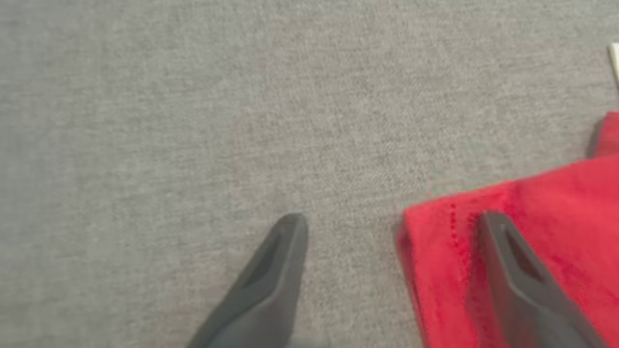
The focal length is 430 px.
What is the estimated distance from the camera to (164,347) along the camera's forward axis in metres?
0.091

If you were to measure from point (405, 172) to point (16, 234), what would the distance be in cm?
8.5

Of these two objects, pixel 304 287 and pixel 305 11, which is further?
pixel 305 11

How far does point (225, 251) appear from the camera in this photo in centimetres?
9.9

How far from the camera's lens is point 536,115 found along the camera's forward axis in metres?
0.119

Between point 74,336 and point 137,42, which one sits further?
point 137,42

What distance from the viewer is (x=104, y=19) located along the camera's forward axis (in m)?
0.130

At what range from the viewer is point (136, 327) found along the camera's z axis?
9.2 cm

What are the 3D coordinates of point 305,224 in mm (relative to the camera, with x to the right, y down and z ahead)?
(-1, 12, 101)

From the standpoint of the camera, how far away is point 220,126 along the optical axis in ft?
0.375

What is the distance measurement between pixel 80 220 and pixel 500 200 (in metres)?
0.096

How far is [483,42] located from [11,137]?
5.00 inches

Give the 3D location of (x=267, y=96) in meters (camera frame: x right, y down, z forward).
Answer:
(-0.010, -0.020, 0.119)

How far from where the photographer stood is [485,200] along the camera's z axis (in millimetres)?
102

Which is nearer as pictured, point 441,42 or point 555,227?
point 555,227

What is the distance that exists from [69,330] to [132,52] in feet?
0.229

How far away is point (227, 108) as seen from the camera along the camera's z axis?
11.7cm

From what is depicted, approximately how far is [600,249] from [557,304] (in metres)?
0.034

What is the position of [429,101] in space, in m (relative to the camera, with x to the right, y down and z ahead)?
(0.033, -0.020, 0.120)

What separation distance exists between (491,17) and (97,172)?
0.122 meters

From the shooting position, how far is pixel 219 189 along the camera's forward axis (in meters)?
0.106
